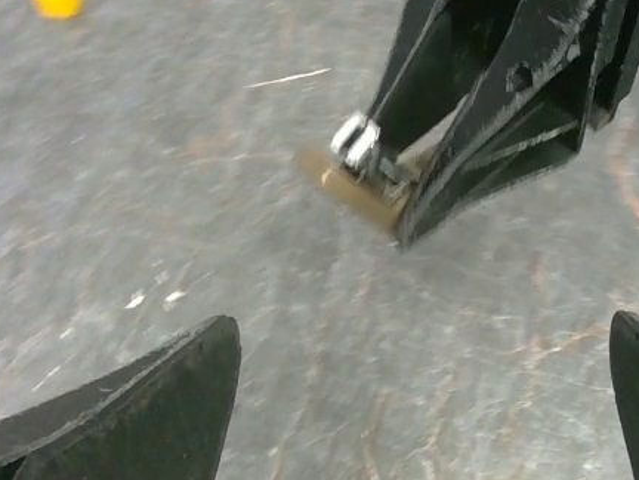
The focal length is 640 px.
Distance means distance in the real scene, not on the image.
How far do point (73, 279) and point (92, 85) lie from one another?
0.183 metres

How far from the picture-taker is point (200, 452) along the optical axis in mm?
127

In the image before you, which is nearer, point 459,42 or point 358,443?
point 459,42

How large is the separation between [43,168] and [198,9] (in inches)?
8.15

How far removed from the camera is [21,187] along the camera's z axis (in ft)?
1.678

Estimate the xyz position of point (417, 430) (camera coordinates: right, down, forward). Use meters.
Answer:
(0.063, 0.120, 0.398)

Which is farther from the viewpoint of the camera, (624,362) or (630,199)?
(630,199)

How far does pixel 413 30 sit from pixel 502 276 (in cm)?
27.8

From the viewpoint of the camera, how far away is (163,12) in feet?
2.013

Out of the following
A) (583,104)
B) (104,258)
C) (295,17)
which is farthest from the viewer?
(295,17)

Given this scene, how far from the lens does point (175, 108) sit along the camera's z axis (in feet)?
1.801

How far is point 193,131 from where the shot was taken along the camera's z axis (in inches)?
21.08

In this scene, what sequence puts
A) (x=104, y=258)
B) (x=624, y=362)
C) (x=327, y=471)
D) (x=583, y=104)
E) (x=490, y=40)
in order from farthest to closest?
(x=104, y=258), (x=327, y=471), (x=490, y=40), (x=583, y=104), (x=624, y=362)

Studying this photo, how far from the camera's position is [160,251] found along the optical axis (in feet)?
1.565

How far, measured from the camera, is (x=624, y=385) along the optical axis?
12.5cm

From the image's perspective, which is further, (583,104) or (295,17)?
(295,17)

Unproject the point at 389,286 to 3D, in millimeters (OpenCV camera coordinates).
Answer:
(51, 33, 454)

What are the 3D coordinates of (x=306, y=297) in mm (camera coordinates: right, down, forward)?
(-7, 40, 452)

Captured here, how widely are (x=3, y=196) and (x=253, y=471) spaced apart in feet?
0.911

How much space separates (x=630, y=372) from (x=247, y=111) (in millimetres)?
460

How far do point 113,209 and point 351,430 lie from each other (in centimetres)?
23.9

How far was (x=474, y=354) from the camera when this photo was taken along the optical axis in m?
0.423

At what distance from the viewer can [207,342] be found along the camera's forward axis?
5.16 inches
